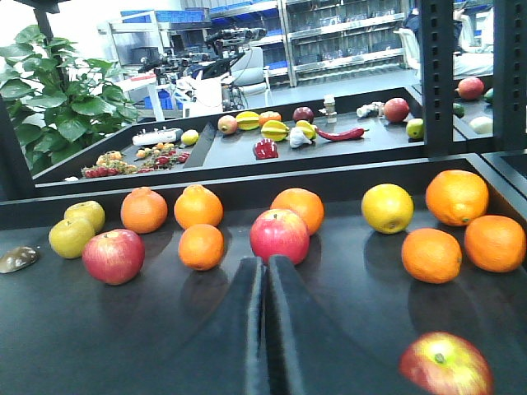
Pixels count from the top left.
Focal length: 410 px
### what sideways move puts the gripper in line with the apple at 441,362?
14.8 centimeters to the right.

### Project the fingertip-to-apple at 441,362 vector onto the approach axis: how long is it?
Approx. 16.0 centimeters.

